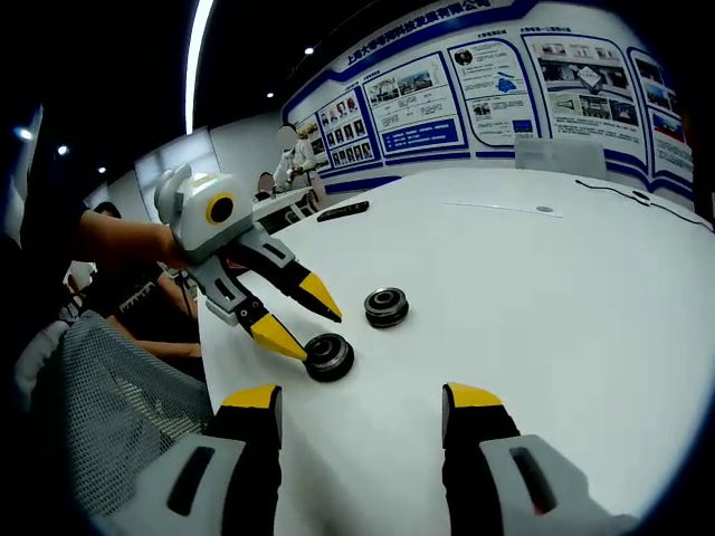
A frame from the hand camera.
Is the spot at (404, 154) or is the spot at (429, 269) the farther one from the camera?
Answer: the spot at (404, 154)
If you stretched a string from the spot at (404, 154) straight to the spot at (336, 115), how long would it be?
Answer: 1.20 m
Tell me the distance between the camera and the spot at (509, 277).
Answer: 0.23 m
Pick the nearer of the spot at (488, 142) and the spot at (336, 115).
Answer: the spot at (488, 142)
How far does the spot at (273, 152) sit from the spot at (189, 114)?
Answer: 1.84 m
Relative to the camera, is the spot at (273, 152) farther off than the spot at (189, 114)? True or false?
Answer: true
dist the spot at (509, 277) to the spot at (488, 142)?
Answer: 2.08 m
